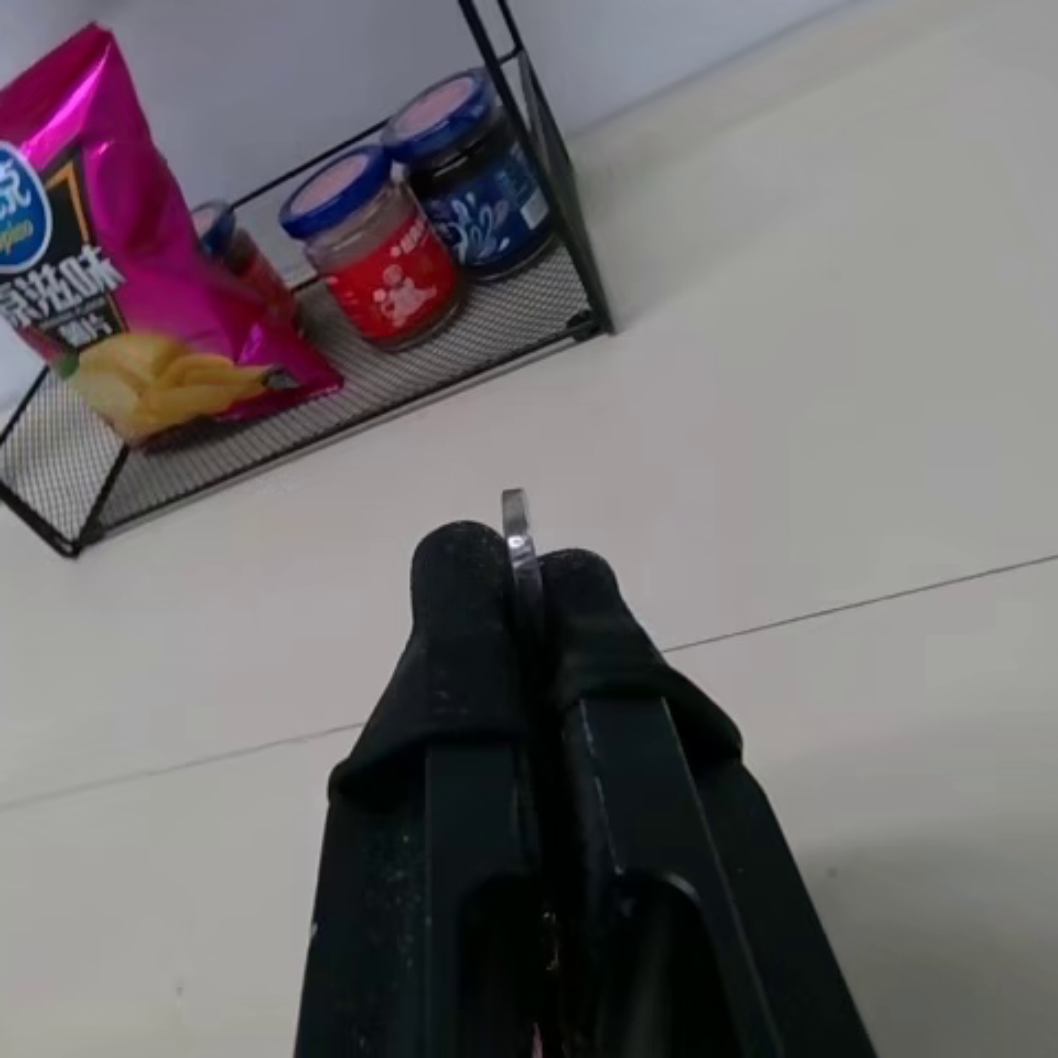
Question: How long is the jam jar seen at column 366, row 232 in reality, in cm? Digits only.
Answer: 9.1

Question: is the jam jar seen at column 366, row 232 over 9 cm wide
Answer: No

